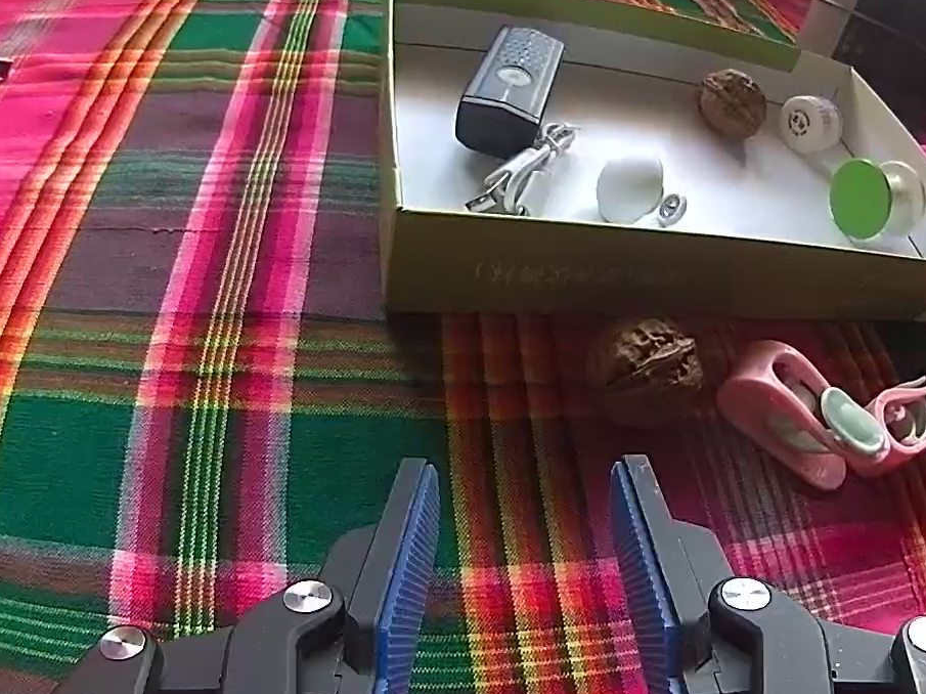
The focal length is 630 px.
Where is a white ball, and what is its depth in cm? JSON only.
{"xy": [633, 179], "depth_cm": 18.8}
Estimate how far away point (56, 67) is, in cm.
19.4
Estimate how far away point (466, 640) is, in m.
0.12
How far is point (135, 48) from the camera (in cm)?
21.1
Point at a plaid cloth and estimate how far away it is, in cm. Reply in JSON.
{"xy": [71, 363], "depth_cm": 12.8}
